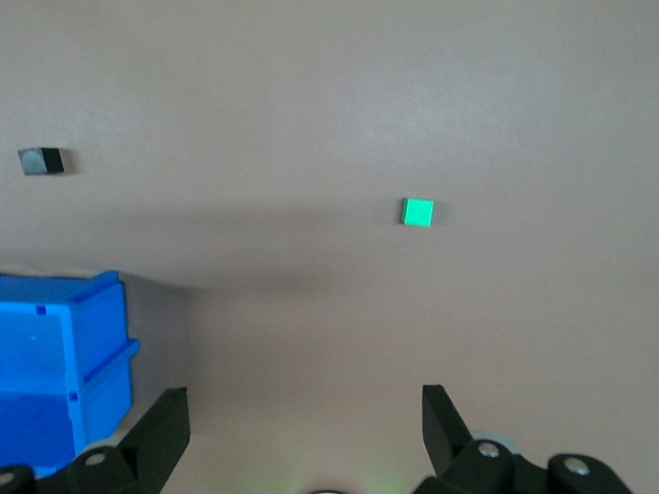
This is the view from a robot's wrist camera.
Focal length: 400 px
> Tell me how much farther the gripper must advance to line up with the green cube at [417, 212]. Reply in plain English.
The approach depth from the fingertips to the green cube at [417, 212] is about 39.1 cm.
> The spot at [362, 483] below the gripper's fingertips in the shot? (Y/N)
Y.
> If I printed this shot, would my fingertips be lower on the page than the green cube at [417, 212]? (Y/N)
Y.
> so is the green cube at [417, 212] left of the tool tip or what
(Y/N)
N.
